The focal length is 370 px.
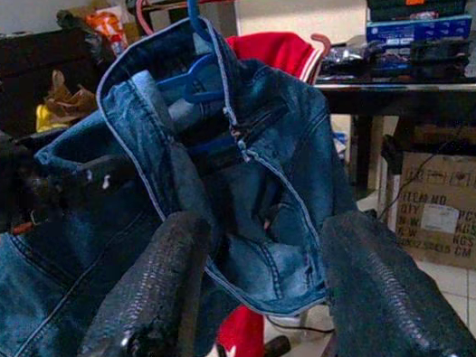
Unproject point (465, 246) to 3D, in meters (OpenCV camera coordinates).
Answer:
(0.639, 0.191, 1.008)

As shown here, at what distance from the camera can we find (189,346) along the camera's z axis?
6.9 centimetres

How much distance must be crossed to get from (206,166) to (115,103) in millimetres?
107

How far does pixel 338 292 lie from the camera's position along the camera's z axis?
8.3 cm

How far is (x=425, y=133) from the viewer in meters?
1.030

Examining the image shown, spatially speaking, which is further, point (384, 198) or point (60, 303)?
point (384, 198)

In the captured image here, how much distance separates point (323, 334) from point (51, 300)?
0.821 metres

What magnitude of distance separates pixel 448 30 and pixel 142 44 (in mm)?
912

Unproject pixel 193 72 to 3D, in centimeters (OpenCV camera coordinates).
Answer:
(-4.1, -9.8, 33.6)

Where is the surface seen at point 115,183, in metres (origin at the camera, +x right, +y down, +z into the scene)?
(-0.092, 0.004, 0.272)

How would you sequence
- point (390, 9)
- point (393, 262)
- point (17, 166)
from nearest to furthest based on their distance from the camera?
point (393, 262) → point (17, 166) → point (390, 9)

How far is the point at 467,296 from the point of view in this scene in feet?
3.152

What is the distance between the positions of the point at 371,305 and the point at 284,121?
301 mm

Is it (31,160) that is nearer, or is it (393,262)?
(393,262)

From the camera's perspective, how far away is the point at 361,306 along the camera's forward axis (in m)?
0.072

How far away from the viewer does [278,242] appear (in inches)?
14.01

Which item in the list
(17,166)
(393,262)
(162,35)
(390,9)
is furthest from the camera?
(390,9)

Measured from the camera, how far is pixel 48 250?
30.1 centimetres

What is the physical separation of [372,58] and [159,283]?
0.971m

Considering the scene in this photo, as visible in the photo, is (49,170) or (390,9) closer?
(49,170)

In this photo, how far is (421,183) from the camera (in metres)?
1.009

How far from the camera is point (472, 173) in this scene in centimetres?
94.6

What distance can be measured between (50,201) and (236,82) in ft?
0.615
